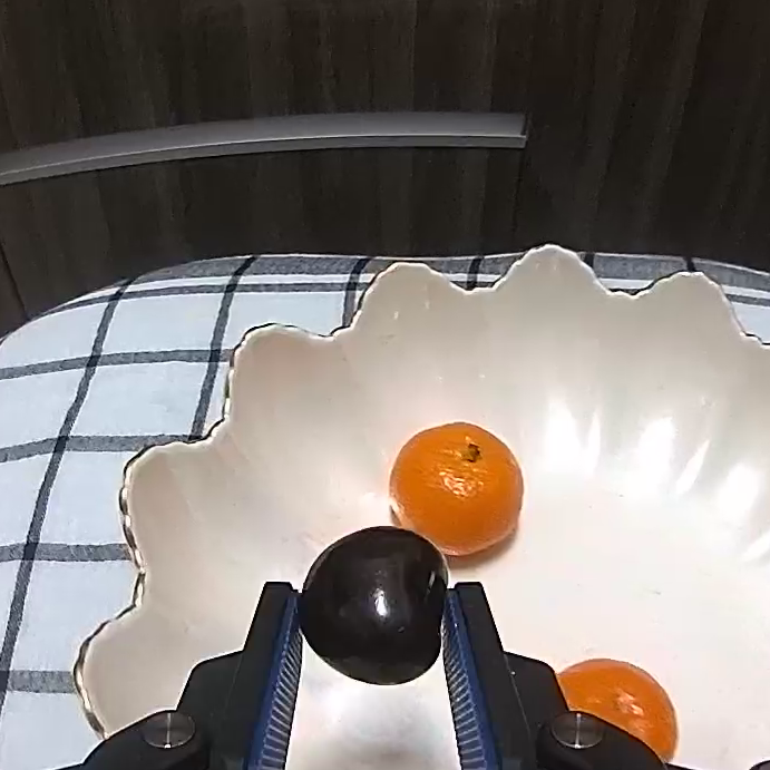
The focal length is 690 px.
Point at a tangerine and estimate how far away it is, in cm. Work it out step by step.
Pixel: (456, 477)
Endpoints: (401, 448), (515, 525)
Span in the image = sqrt((515 - 401)^2 + (525 - 448)^2) = 138 px
Real span: about 4.6 cm
Distance from the camera = focal length * real span / span in the image = 690 * 4.6 / 138 = 23.0 cm
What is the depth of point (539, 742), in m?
0.07
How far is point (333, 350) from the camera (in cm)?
24.0
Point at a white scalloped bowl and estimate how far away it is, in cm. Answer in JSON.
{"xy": [722, 527], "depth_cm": 24.1}
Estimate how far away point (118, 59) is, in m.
0.55
